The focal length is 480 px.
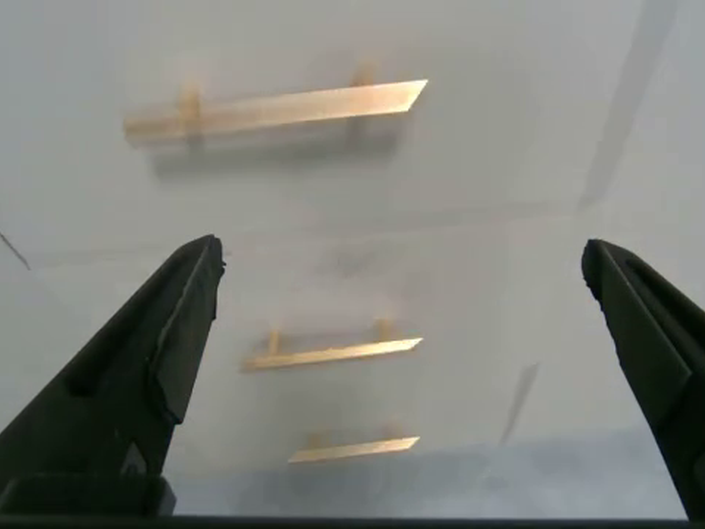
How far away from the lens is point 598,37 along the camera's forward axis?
0.22 m

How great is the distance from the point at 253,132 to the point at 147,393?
0.18 metres

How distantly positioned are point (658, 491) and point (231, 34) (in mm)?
797

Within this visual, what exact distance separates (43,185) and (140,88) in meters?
0.09

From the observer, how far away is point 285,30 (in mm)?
211

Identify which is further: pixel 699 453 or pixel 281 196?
pixel 281 196

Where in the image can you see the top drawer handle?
(276, 109)

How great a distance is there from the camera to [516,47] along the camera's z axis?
0.22 m

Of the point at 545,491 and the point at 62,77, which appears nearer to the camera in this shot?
the point at 62,77

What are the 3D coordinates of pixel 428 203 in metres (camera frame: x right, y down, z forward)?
(0.046, -0.037, 0.292)

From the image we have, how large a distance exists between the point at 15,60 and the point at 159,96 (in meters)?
0.06

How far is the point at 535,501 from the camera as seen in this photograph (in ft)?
2.23

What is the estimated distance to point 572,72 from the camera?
233 mm

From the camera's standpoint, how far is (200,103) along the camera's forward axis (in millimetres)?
234

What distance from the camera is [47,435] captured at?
7.1 centimetres

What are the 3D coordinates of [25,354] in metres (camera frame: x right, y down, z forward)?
(-0.254, 0.070, 0.379)

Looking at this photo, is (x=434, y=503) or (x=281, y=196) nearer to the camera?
(x=281, y=196)

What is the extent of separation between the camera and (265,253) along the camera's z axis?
1.029 feet
